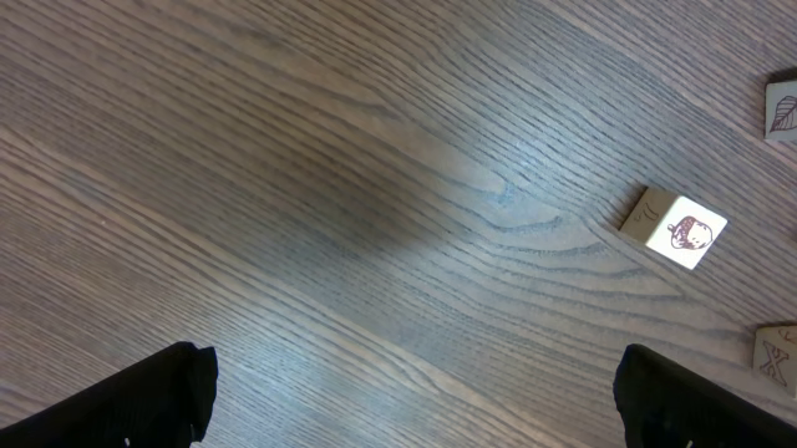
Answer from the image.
### Which half of the picture would contain the face drawing, left or right, after a flip that keeps the left and right edges where they are?
right

### Were the photo reflected across its vertical midline, where would the face drawing end up, left or right?
left

